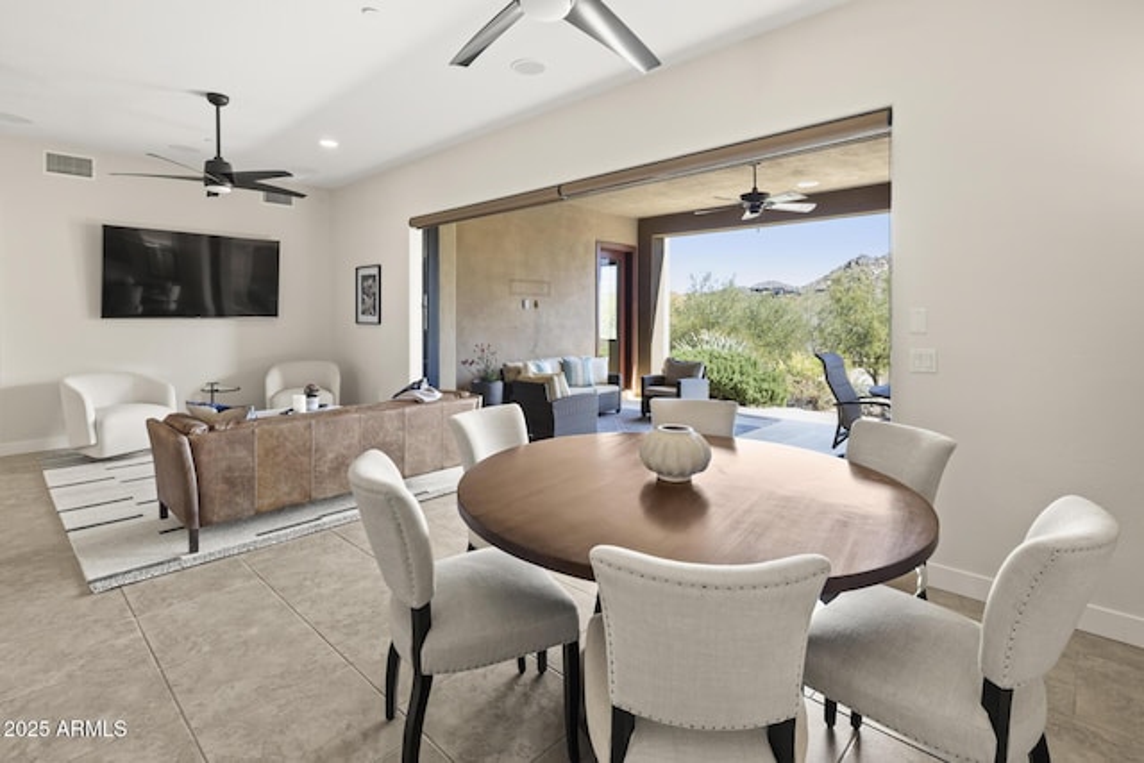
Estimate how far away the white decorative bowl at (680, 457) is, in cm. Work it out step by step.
Endpoints: (639, 454), (712, 454)
Actual span ~ 23.0 cm
Apparent span = 712 - 639 = 73 px
Focal length ~ 600 px
Depth = focal length * actual span / apparent span = 600 * 23.0 / 73 = 189.0 cm
